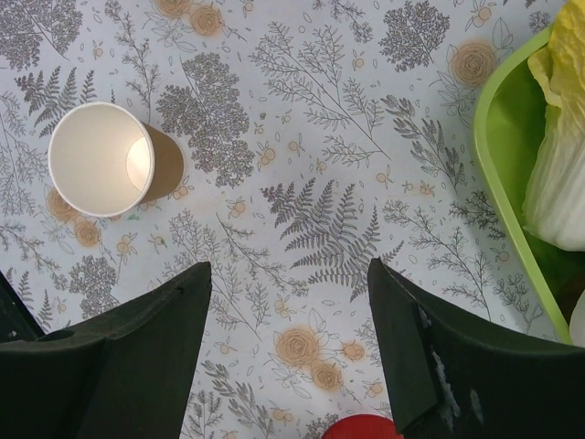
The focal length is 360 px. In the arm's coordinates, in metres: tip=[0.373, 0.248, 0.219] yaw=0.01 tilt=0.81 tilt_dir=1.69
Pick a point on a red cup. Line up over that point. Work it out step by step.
Red cup: at (360, 425)
Going straight down, the gripper lands at: (316, 228)
Gap right in the image ≈ 0.045 m
Gap up in the image ≈ -0.194 m
Image right, in the arm's axes = (cos(yaw), sin(yaw)) = (cos(0.01), sin(0.01)) = (1.000, 0.010)
Image up, in the arm's axes = (-sin(yaw), cos(yaw)) = (-0.010, 1.000)
Move = gap right * image right + gap up * image up = 0.045 * (1.000, 0.010) + (-0.194) * (-0.010, 1.000) = (0.047, -0.194) m
Goal = tip + move = (0.373, 0.248) + (0.047, -0.194) = (0.420, 0.054) m
Distance to move = sqrt(0.047^2 + (-0.194)^2) = 0.200 m
Lined up before the move (within 0.02 m)? 0.200 >= 0.02, so no
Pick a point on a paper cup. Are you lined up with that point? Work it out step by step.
Paper cup: at (112, 164)
Going straight down, the gripper lands at: (316, 228)
Gap right in the image ≈ -0.193 m
Gap up in the image ≈ 0.062 m
Image right, in the arm's axes = (cos(yaw), sin(yaw)) = (cos(0.01), sin(0.01)) = (1.000, 0.010)
Image up, in the arm's axes = (-sin(yaw), cos(yaw)) = (-0.010, 1.000)
Move = gap right * image right + gap up * image up = -0.193 * (1.000, 0.010) + 0.062 * (-0.010, 1.000) = (-0.194, 0.060) m
Goal = tip + move = (0.373, 0.248) + (-0.194, 0.060) = (0.179, 0.308) m
Distance to move = sqrt((-0.194)^2 + 0.060^2) = 0.203 m
Lined up (within 0.02 m)? 0.203 >= 0.02, so no
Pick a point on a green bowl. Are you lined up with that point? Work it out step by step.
Green bowl: at (508, 119)
Going straight down, the gripper lands at: (316, 228)
Gap right in the image ≈ 0.170 m
Gap up in the image ≈ 0.100 m
Image right, in the arm's axes = (cos(yaw), sin(yaw)) = (cos(0.01), sin(0.01)) = (1.000, 0.010)
Image up, in the arm's axes = (-sin(yaw), cos(yaw)) = (-0.010, 1.000)
Move = gap right * image right + gap up * image up = 0.170 * (1.000, 0.010) + 0.100 * (-0.010, 1.000) = (0.169, 0.102) m
Goal = tip + move = (0.373, 0.248) + (0.169, 0.102) = (0.542, 0.350) m
Distance to move = sqrt(0.169^2 + 0.102^2) = 0.197 m
Lined up (within 0.02 m)? 0.197 >= 0.02, so no
